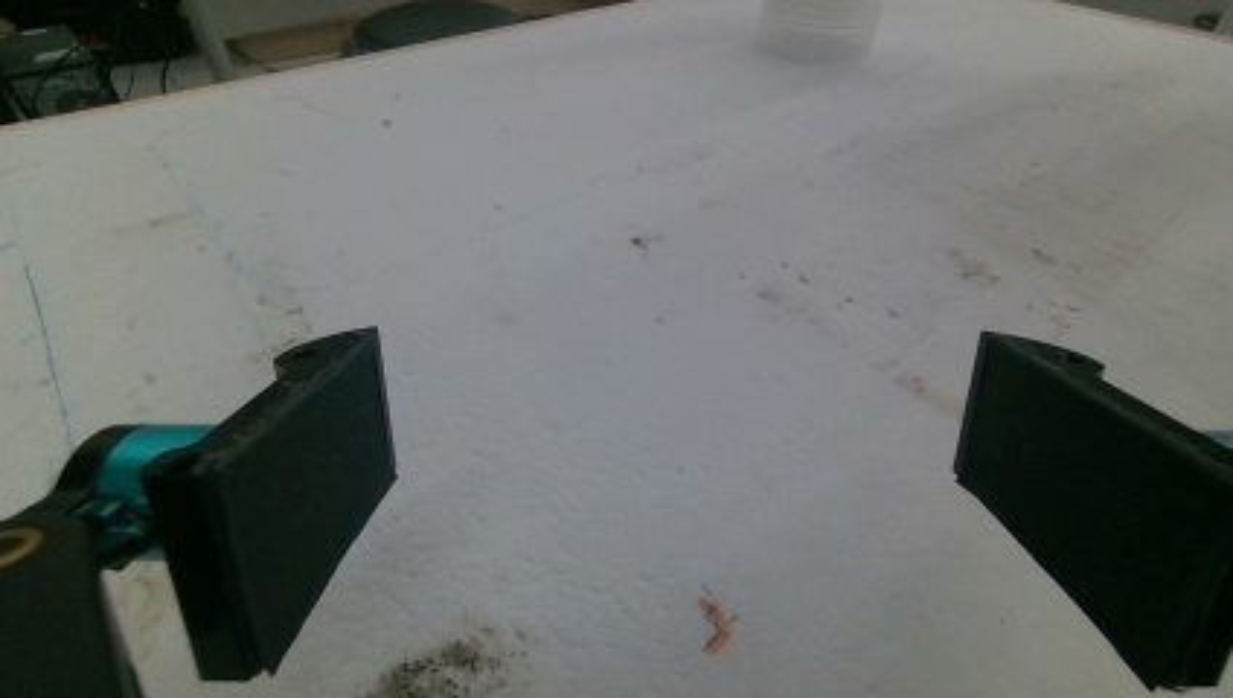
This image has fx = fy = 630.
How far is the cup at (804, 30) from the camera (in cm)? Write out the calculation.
Physical size ≈ 6.6 cm
Endpoints: (760, 30), (873, 30)
Apparent size = 873 − 760 = 113 px
Distance = focal length × physical size / apparent size = 630 × 6.6 / 113 = 36.8 cm
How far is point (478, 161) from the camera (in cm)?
27.5
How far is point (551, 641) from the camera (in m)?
0.122
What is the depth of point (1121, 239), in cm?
23.8
